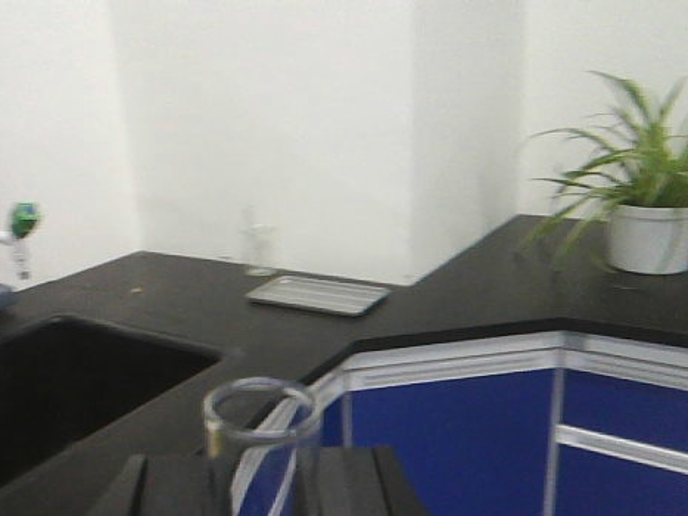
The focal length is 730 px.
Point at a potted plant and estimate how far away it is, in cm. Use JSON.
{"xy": [657, 180], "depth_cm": 128.7}
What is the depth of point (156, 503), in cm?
9.8
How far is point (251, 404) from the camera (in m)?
0.116
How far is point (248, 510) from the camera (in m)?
0.099
